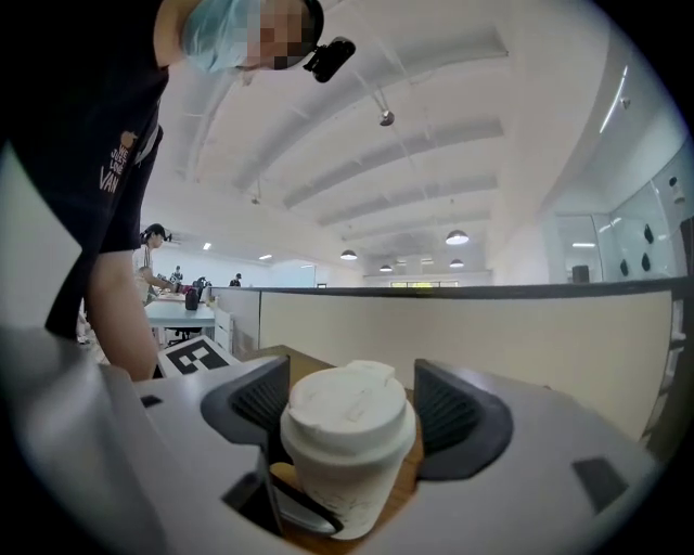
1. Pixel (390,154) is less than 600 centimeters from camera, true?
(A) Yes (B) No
(A)
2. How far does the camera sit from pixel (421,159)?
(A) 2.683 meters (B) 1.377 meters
(A)
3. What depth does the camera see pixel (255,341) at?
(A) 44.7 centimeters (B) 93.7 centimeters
(B)
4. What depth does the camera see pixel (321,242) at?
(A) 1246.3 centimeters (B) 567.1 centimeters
(B)
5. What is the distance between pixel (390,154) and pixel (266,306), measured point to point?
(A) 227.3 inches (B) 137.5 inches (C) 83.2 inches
(B)
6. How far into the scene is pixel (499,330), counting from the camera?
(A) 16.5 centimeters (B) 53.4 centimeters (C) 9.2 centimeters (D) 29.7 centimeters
(D)
